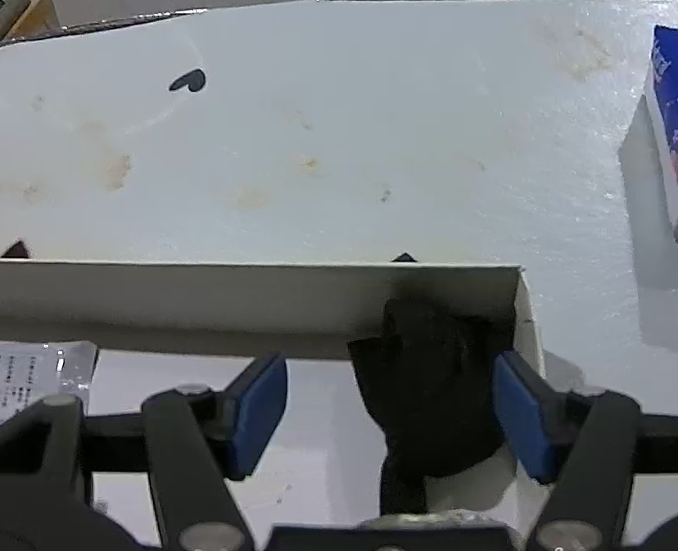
larger camera distance the point at 172,499 or the point at 138,224: point at 138,224
depth to the point at 103,214 (millimetres): 345
the point at 90,10 depth from viewpoint (millimetres): 1140
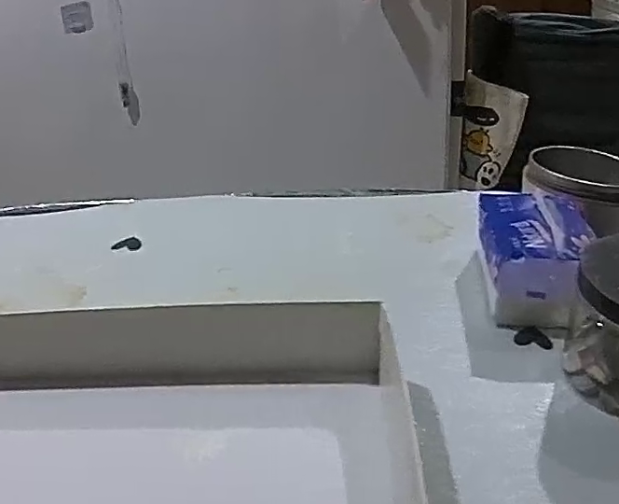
larger camera distance the point at 71,339 or the point at 380,3: point at 380,3
depth to the point at 381,133 (millimetres): 1295
the point at 407,238 depth from viewpoint (millimetres): 599
